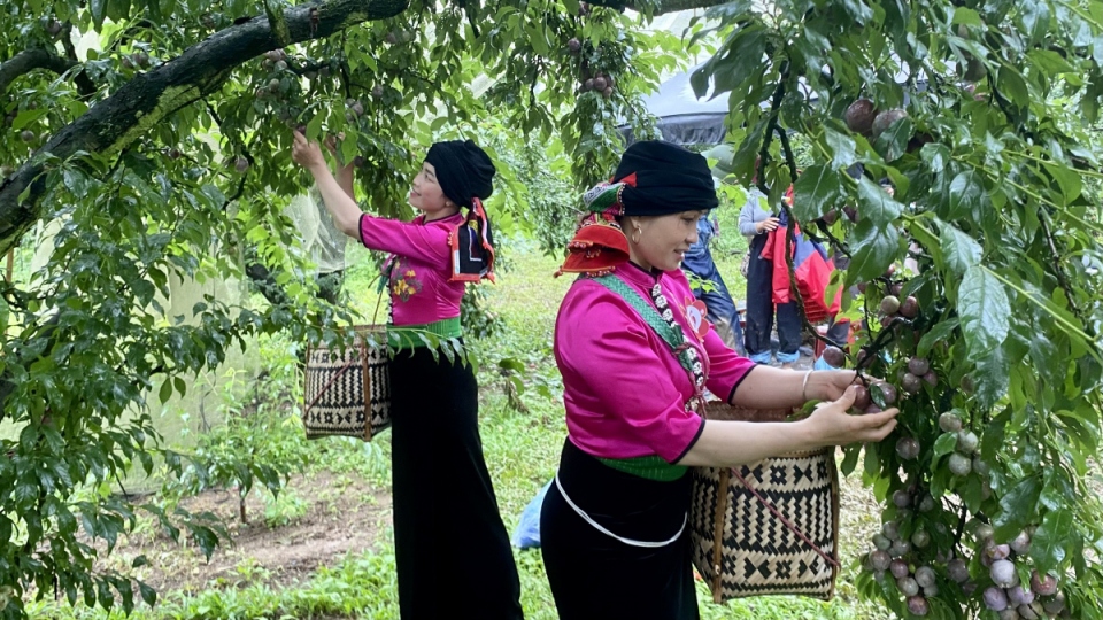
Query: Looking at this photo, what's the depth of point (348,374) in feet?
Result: Approximately 12.2 feet
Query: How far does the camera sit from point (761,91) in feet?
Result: Approximately 7.1 feet
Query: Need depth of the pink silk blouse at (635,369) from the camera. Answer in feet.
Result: Approximately 8.7 feet
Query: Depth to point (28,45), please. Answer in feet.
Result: Approximately 9.8 feet
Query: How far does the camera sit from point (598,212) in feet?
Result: Approximately 9.3 feet
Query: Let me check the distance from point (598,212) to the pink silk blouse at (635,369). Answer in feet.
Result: Approximately 1.4 feet
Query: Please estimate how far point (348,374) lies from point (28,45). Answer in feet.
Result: Approximately 4.5 feet
